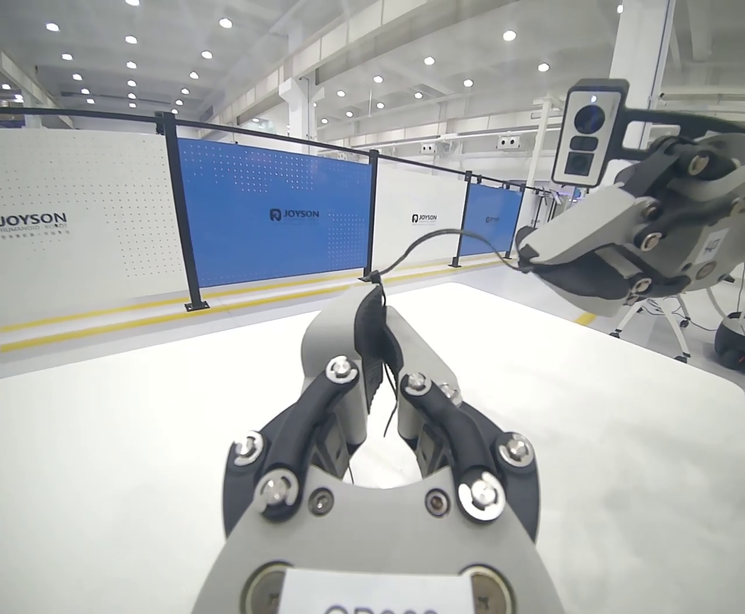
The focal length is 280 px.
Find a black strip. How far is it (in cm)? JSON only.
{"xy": [169, 122], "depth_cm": 145.4}
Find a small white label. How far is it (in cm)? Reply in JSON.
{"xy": [309, 591], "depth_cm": 4.4}
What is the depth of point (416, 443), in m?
0.090
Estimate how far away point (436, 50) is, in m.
4.511
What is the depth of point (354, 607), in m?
0.042
